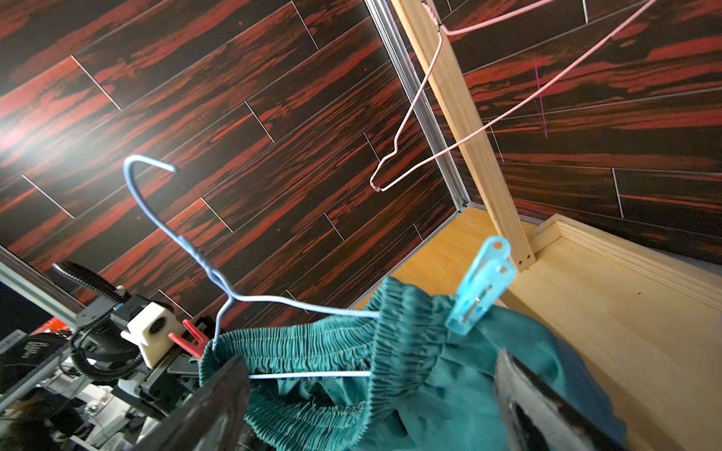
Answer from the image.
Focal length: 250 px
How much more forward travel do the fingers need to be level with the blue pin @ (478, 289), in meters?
0.044
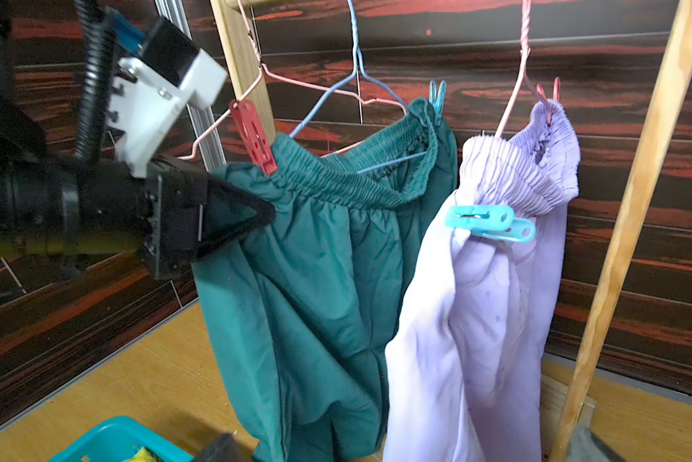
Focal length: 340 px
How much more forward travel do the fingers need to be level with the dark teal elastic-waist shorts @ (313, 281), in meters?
0.222
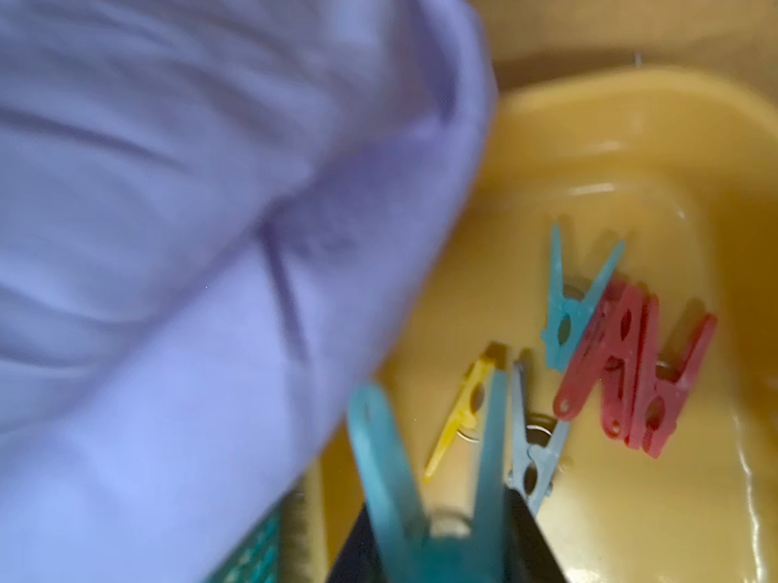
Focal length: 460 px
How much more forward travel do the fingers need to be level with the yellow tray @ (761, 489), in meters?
0.051
